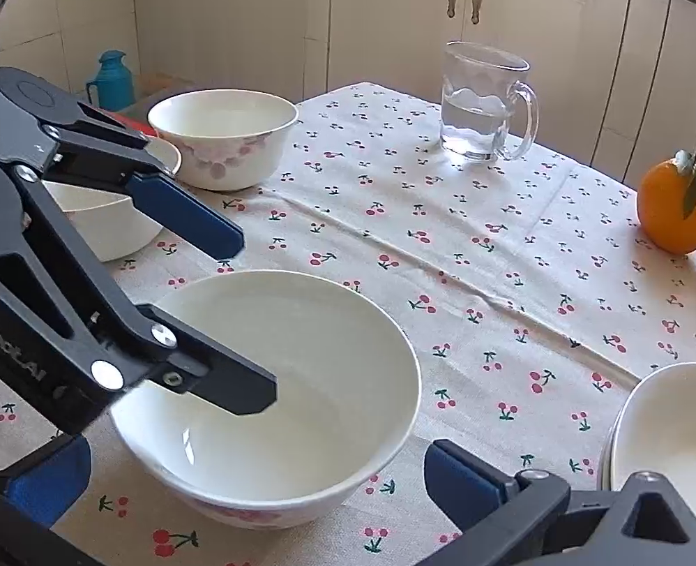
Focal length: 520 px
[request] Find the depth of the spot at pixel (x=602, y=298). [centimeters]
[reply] Around 33.5 centimeters.
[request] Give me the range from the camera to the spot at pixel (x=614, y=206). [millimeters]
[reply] It's roughly 451 millimeters from the lens.
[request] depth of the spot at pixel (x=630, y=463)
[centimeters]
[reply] Depth: 20.6 centimeters.
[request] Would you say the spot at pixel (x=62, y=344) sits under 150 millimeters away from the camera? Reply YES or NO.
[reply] YES
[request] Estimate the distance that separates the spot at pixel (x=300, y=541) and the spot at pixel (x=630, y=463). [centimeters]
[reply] roughly 15.4 centimeters
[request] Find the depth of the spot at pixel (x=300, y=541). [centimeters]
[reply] Depth: 18.5 centimeters.
